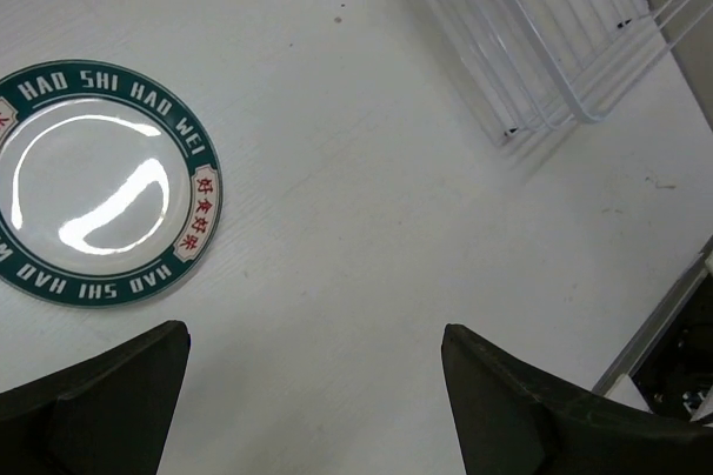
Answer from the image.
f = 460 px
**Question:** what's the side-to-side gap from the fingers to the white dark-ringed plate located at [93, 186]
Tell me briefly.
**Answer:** 17.6 cm left or so.

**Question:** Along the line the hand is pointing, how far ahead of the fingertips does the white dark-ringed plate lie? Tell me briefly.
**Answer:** Around 19.5 cm forward.

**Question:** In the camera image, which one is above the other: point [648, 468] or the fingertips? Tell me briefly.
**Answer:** In the camera image, the fingertips are above point [648, 468].

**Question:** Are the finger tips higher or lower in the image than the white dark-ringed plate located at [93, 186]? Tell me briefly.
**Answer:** The finger tips are lower in the image.

